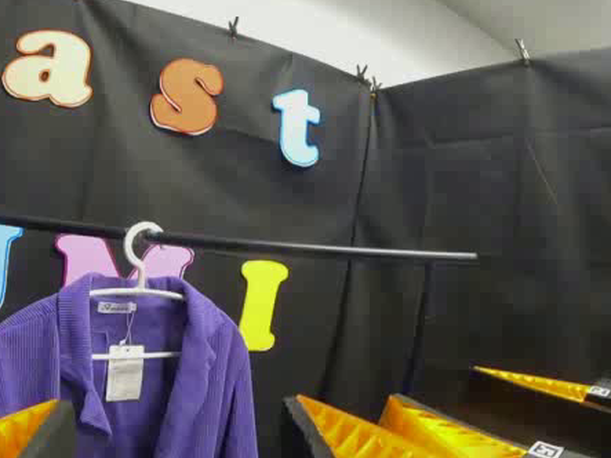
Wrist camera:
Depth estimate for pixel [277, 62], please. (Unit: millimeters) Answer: The depth is 1347 mm.
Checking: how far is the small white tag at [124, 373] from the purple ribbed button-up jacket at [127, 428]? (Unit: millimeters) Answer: 109 mm or so.
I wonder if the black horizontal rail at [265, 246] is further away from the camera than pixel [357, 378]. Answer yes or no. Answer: No.
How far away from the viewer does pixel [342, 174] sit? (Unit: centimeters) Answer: 145 cm or so.
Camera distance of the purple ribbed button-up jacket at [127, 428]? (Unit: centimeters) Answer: Maybe 53 cm.
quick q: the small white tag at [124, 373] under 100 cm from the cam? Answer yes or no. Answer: Yes.
